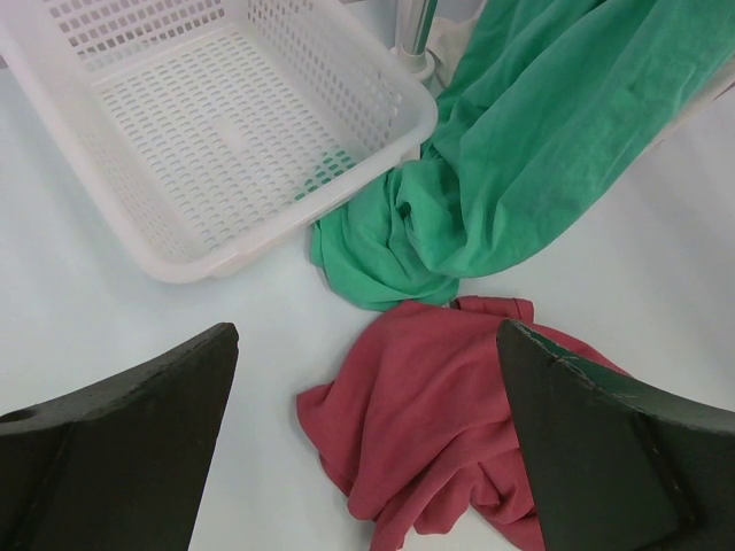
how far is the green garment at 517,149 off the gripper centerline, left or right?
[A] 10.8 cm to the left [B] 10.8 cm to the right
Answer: B
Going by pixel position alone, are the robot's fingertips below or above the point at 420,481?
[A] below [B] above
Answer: B
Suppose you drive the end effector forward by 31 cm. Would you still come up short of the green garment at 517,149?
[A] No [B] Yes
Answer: A
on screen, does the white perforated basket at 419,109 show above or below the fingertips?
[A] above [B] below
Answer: A
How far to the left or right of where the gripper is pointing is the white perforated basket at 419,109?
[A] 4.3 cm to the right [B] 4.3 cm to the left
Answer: A
